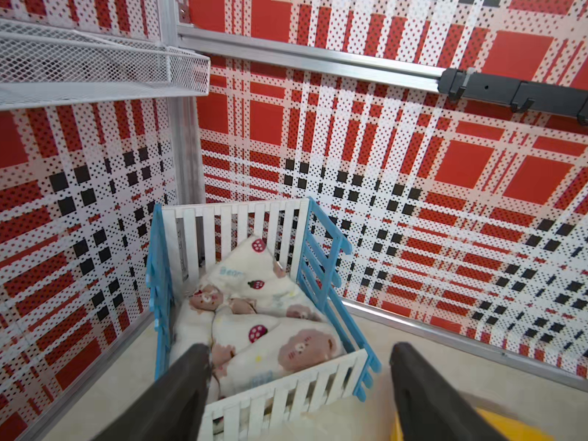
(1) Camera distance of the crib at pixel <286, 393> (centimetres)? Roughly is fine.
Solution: 33 centimetres
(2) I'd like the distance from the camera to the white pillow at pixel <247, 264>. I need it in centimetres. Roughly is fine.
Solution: 49 centimetres
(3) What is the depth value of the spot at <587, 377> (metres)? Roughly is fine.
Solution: 0.51 metres
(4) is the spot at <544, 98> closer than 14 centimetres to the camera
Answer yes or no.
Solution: no
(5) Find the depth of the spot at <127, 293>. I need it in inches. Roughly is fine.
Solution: 19 inches
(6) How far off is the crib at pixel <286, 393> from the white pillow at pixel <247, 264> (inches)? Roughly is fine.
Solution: 9 inches
